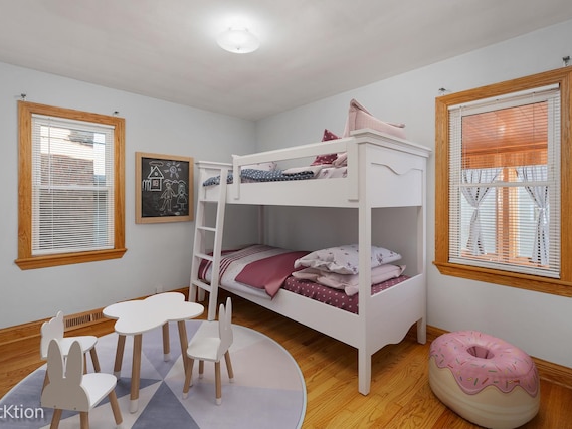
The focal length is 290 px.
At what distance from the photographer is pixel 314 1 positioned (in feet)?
5.33

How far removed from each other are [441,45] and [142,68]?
236cm

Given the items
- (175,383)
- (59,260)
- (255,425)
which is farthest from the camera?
(59,260)

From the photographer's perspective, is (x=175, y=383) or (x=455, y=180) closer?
(x=175, y=383)

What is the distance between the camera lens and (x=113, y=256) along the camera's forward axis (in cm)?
292

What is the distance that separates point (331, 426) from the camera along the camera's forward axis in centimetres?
154

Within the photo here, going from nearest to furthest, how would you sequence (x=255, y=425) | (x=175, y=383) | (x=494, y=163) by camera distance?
(x=255, y=425) → (x=175, y=383) → (x=494, y=163)

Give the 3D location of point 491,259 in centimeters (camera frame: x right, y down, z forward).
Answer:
(151, 33, 220)

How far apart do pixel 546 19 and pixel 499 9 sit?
39 cm

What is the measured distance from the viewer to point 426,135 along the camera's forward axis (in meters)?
2.47

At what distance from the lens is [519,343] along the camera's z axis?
207cm

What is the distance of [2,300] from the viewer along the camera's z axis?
235 cm

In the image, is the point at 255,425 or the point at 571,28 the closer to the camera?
the point at 255,425

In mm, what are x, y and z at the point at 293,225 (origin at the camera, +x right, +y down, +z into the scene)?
(83, 135, 3602)

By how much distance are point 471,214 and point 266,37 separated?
1.99 metres

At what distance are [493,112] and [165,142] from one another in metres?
3.07

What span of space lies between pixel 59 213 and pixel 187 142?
1.49 meters

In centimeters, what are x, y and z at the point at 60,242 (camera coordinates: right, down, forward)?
(-210, 26, 266)

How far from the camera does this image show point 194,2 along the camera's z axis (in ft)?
5.29

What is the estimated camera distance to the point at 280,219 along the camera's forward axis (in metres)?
3.77

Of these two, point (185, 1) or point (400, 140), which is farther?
point (400, 140)

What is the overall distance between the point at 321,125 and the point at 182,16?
185 cm

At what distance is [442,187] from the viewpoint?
238cm
